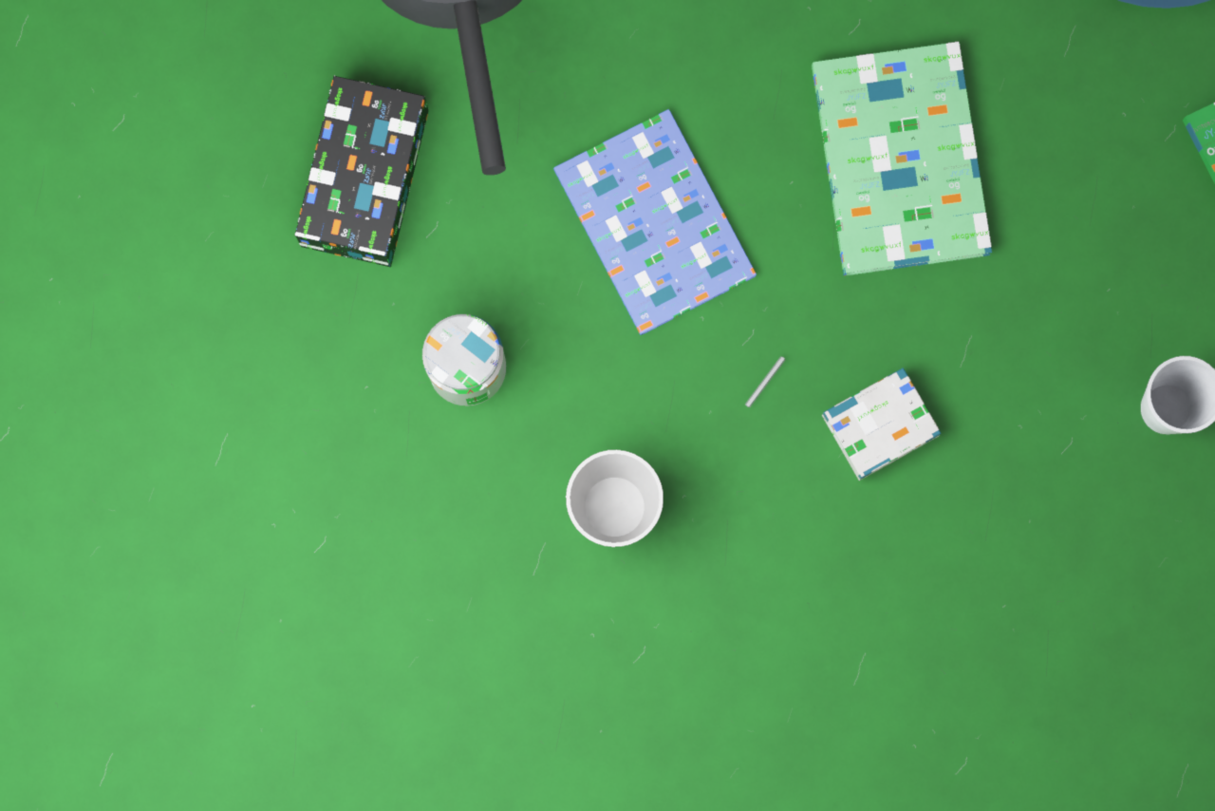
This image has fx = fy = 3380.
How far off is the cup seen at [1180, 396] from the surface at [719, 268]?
Approx. 0.45 metres.
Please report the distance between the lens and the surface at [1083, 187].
Approx. 3.22 metres.
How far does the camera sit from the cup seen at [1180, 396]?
Approx. 3.19 metres.
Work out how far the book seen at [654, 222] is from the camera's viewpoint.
Approx. 3.21 metres.
